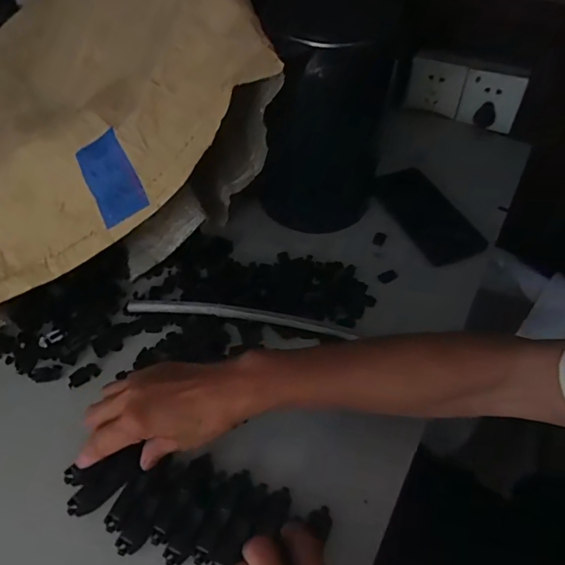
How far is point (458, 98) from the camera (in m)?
0.718
